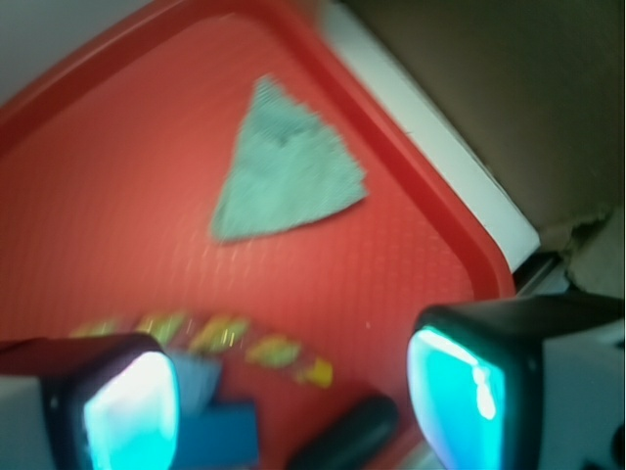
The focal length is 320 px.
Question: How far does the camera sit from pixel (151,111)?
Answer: 0.216m

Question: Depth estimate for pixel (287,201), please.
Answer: 0.212m

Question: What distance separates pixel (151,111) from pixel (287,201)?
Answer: 0.112m

